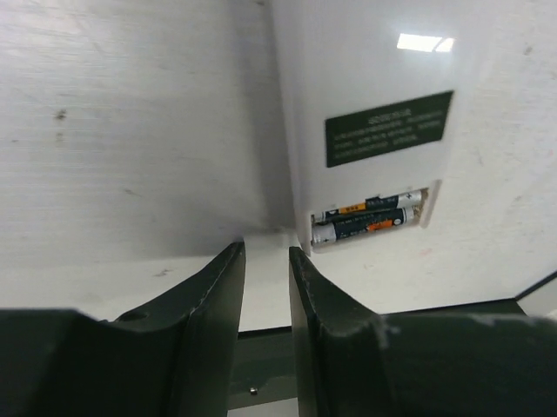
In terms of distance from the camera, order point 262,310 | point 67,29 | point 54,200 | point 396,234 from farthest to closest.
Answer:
1. point 262,310
2. point 396,234
3. point 54,200
4. point 67,29

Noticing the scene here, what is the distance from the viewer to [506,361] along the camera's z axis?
0.100ft

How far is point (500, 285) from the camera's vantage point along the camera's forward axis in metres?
0.242

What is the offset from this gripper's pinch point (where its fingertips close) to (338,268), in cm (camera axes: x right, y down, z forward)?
(3.7, 1.2, 2.8)

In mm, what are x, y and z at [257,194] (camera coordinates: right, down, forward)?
(-7, -7, 128)

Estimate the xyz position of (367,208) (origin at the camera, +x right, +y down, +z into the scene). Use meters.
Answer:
(0.034, -0.002, 0.128)

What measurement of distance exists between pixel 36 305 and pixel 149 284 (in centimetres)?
4.8

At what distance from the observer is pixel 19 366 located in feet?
0.101

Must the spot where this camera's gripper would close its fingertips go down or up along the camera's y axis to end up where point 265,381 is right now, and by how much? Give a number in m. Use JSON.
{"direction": "down", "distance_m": 0.118}

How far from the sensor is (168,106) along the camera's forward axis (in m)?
0.097

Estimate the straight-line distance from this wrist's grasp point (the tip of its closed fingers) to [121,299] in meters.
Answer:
0.071

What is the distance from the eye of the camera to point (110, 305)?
15.9cm

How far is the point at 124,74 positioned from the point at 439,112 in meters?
0.087

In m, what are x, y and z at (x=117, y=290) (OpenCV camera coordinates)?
(-0.071, 0.035, 0.152)

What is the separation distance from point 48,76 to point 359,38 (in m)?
0.077

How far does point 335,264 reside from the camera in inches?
6.89

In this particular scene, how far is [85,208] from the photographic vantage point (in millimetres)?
116

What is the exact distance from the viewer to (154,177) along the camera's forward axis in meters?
0.113

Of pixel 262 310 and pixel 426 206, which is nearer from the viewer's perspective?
pixel 426 206

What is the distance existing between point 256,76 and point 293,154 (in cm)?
2.6

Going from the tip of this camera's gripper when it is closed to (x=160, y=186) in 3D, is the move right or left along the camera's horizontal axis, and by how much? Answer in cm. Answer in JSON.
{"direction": "left", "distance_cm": 3.5}

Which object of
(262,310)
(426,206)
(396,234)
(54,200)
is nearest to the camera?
(54,200)

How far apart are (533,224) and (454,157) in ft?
0.307

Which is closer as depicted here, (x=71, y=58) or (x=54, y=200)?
(x=71, y=58)

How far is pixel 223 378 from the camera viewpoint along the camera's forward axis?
9.8 centimetres

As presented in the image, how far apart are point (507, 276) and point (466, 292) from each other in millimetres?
29

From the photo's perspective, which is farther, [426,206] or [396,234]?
[396,234]
